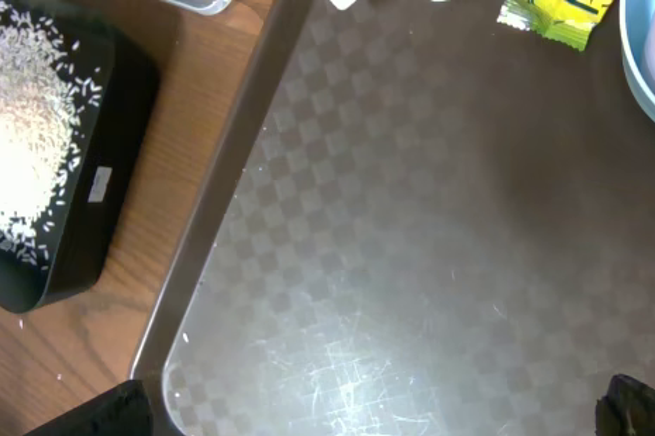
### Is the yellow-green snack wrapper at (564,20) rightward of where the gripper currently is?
Yes

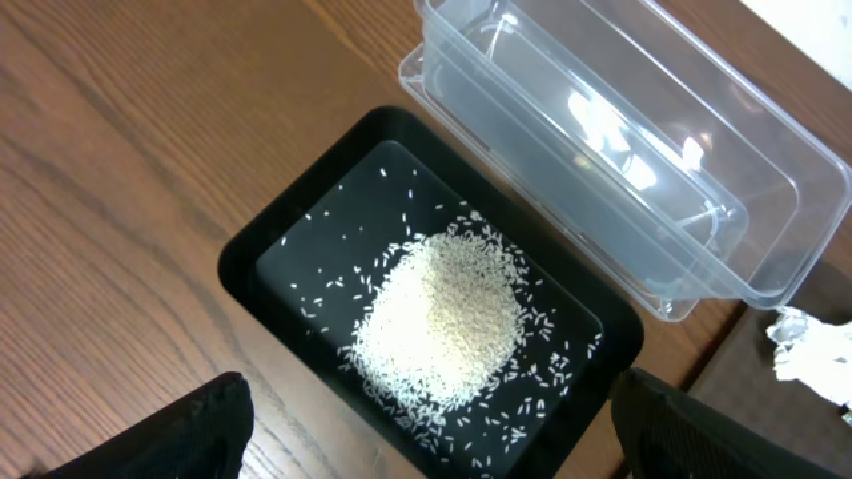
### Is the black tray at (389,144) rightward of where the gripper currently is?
No

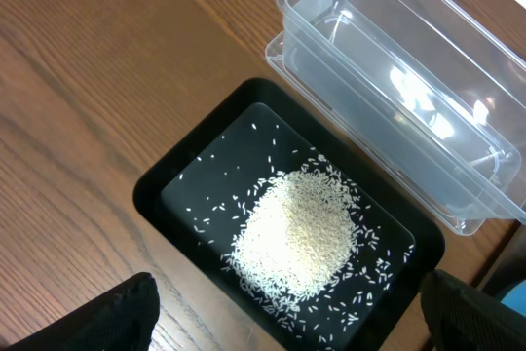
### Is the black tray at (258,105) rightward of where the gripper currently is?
No

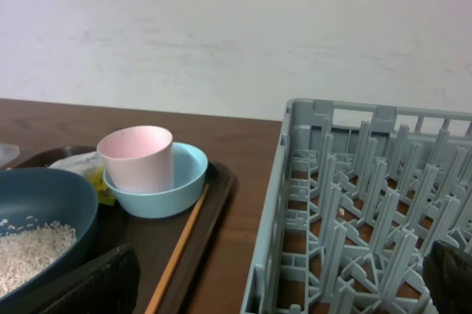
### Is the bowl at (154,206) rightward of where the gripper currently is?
No

